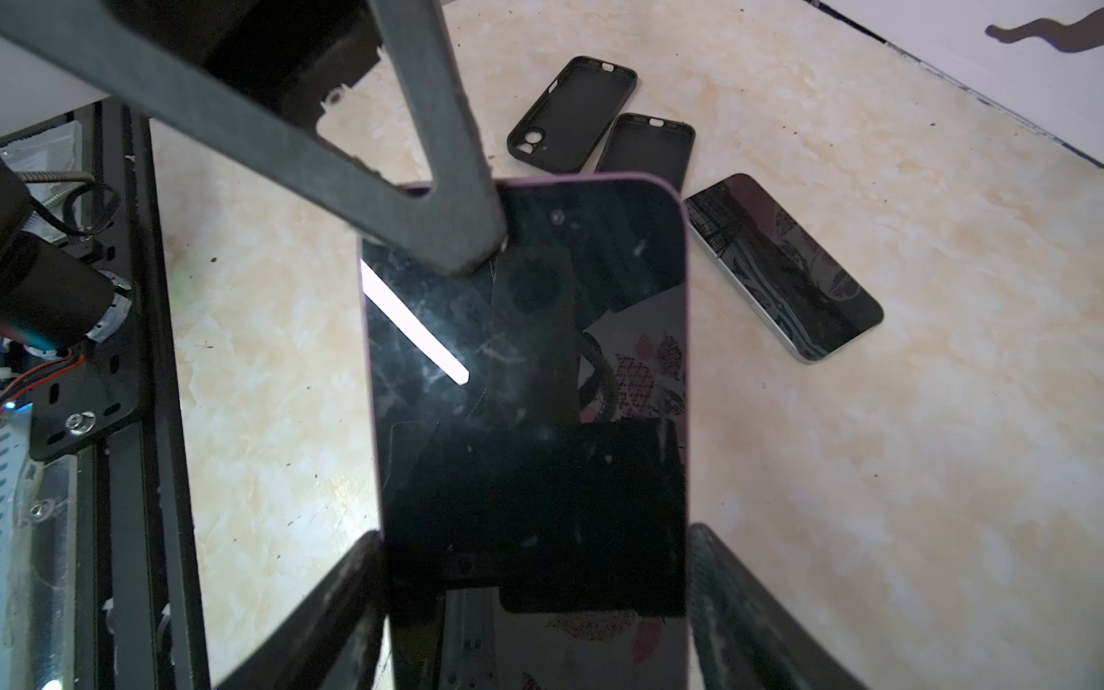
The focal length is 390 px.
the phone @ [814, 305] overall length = 145 millimetres
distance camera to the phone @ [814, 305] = 266 millimetres
